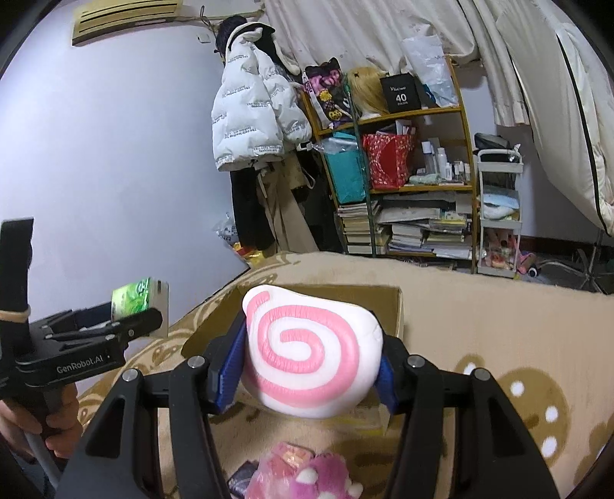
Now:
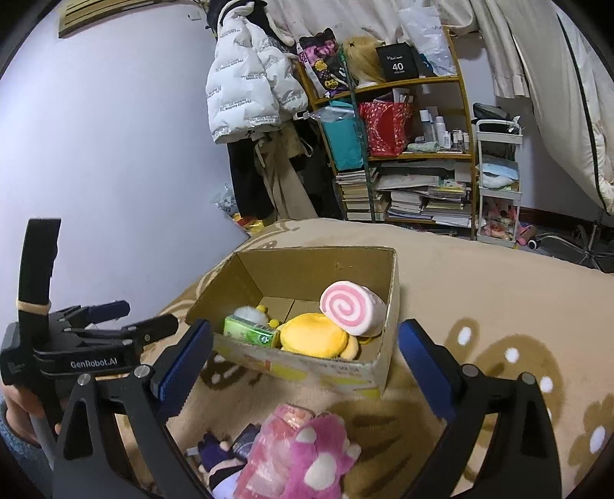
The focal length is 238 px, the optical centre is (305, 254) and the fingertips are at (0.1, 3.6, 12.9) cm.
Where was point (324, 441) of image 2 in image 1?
[325, 481]
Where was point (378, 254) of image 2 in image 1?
[383, 293]
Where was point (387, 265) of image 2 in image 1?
[393, 304]
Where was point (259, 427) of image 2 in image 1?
[257, 464]
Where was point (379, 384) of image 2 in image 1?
[382, 424]
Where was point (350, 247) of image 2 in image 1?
[354, 285]
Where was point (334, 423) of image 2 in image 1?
[335, 463]
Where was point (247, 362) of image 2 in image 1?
[245, 398]
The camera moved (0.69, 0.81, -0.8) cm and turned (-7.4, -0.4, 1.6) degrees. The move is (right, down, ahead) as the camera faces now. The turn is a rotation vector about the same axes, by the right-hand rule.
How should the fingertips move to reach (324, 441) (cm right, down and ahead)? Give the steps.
Match in image 1: (325, 481)
Lens distortion: too large to triangulate
Depth by eye ≈ 17.3 cm
Right of the camera ≈ 1.8 cm
Down from the camera ≈ 17.7 cm
Offset = (right, down, depth) - fingertips = (1.8, 17.7, 17.3) - (0.1, 3.6, 12.9) = (1.7, 14.1, 4.4) cm
Would closing now pinch that exact spot? no
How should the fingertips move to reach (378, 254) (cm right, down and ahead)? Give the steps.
Match in image 1: (383, 293)
Lens distortion: small
Without the rotation = (383, 293) rotated by (7.4, 0.4, -1.6) degrees = (385, 260)
Parallax in x = 385 - 378 = 7 px, too small to triangulate
Depth by eye ≈ 27.2 cm
Right of the camera ≈ 8.6 cm
Down from the camera ≈ 0.0 cm
Offset = (right, down, depth) - fingertips = (8.6, 0.0, 27.2) - (0.1, 3.6, 12.9) = (8.5, -3.6, 14.3) cm
Would closing now pinch that exact spot? no
